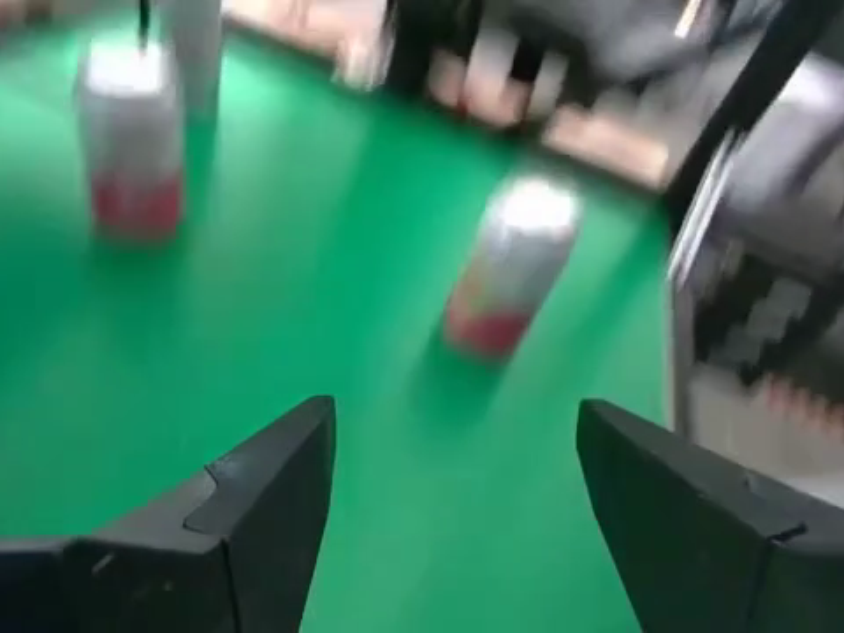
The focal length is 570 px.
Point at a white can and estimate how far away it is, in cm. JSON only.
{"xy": [125, 81], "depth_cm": 34.7}
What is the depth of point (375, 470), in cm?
34.1
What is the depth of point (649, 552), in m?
0.081
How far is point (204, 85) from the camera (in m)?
0.563
